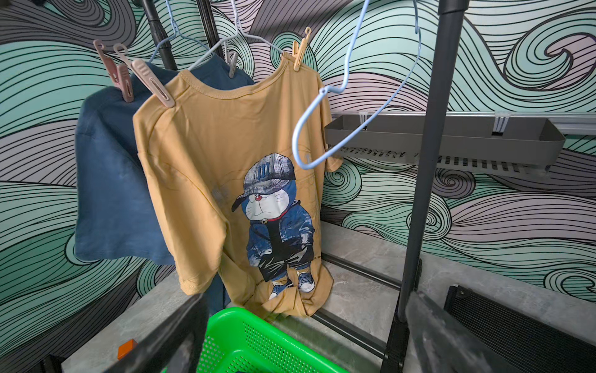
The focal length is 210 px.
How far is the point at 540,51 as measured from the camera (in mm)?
362

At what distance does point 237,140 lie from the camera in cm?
37.8

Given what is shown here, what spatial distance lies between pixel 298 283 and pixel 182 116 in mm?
474

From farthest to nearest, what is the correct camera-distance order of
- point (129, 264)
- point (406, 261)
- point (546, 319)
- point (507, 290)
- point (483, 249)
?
point (129, 264)
point (483, 249)
point (507, 290)
point (546, 319)
point (406, 261)

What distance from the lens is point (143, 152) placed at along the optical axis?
267 millimetres

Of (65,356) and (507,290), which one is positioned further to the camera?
(65,356)

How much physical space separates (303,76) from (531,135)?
0.45 m

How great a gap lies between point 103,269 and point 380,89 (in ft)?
2.97

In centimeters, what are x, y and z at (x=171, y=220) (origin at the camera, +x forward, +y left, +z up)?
(29.2, 18.5, -4.7)

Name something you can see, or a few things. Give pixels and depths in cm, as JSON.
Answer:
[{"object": "pink clothespin", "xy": [114, 76], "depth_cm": 30.9}]

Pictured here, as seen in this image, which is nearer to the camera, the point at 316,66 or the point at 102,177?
the point at 102,177

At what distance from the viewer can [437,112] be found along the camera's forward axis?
251mm

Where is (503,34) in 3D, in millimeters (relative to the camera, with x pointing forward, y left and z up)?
(378, -363, 253)

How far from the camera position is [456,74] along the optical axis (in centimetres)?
44.0

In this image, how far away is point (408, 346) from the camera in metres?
0.44

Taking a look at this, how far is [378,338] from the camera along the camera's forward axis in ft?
1.53

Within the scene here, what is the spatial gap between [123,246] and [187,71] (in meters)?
0.30

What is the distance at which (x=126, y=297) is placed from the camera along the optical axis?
66.7 cm
